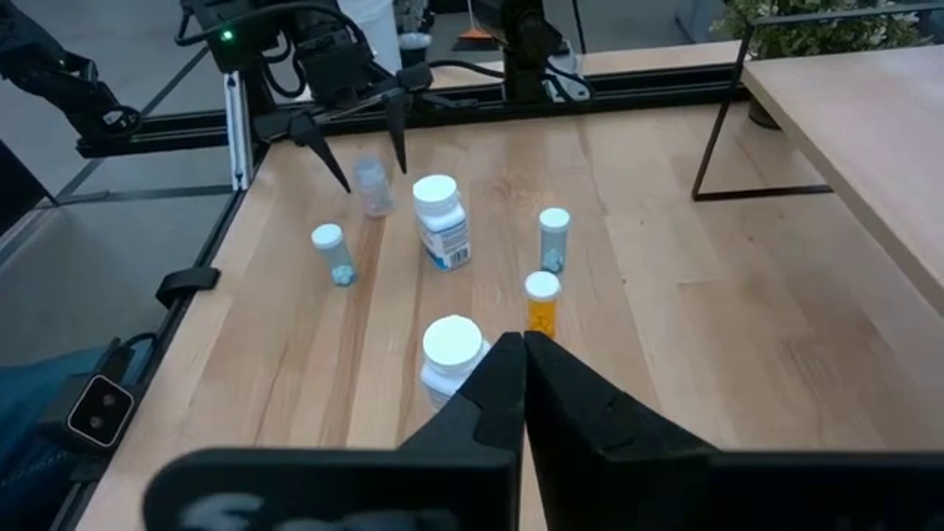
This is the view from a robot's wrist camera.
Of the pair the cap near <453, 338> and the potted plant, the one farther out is the potted plant.
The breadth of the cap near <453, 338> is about 1.5 in.
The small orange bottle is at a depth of 14.5 in.
